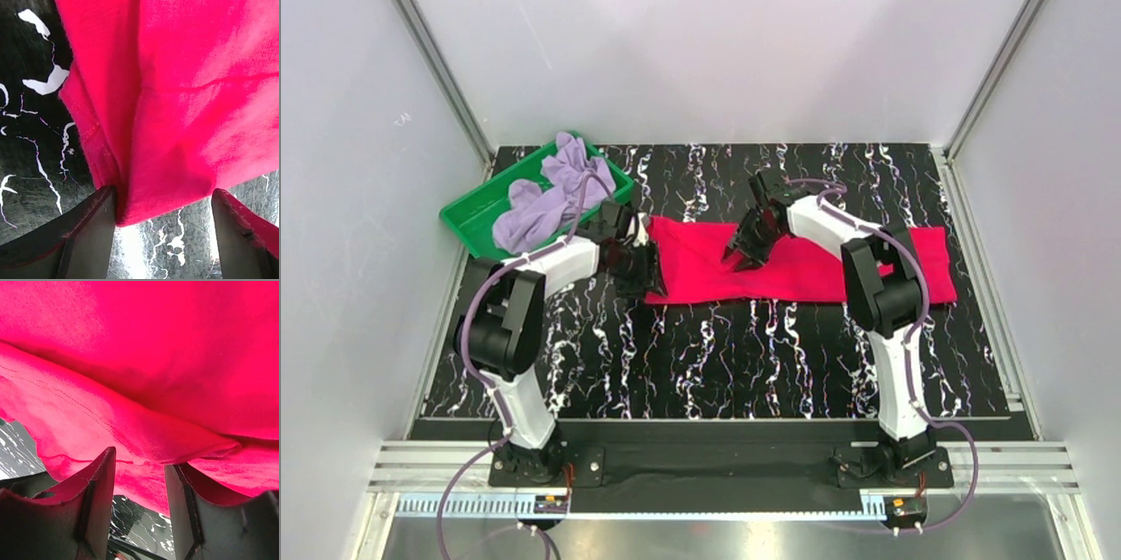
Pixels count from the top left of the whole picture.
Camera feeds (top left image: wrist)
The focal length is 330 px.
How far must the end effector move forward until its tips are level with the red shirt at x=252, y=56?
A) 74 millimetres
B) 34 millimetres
B
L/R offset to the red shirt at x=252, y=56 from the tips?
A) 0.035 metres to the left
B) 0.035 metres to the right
B
